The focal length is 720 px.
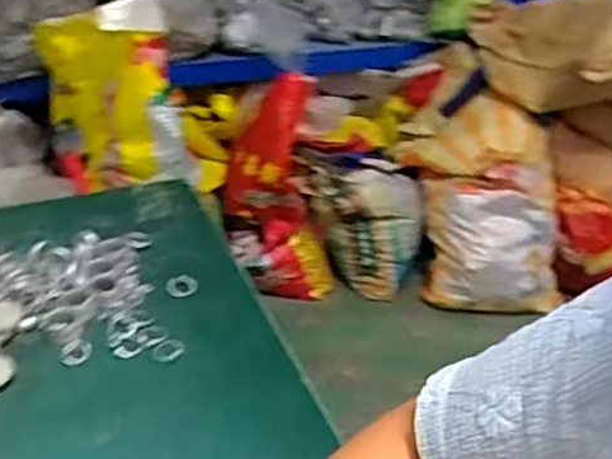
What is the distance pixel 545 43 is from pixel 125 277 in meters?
1.39

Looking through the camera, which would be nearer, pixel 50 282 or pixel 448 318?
pixel 50 282

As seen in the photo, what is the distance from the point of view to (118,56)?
58.25 inches

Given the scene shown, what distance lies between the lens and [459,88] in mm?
1936

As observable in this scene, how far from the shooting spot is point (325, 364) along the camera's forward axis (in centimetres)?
164.6

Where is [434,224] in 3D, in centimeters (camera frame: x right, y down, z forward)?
(33.6, -1.2, 191.1)

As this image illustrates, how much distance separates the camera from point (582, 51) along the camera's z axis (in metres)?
1.67

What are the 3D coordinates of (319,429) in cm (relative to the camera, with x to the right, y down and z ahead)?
(0.9, 13.8, 49.3)

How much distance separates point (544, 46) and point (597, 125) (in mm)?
279

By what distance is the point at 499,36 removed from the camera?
186.1cm

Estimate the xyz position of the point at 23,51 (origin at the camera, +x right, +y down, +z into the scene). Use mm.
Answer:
(-638, -401, 1592)

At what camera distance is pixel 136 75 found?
5.021ft

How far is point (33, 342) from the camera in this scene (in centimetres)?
54.6

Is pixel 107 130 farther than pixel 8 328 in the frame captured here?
Yes

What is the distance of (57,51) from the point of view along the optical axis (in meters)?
1.45

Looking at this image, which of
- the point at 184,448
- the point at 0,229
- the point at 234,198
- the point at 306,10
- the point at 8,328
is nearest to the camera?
the point at 184,448

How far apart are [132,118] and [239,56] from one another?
1.336 feet

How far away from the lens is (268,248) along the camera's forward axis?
6.006 ft

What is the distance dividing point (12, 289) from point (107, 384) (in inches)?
5.83

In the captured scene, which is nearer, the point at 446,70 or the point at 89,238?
the point at 89,238

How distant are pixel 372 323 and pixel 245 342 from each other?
4.245 ft

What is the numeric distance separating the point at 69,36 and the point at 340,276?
0.92m

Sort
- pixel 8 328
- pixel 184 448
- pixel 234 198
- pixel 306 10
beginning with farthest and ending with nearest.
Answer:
pixel 306 10 > pixel 234 198 > pixel 8 328 > pixel 184 448
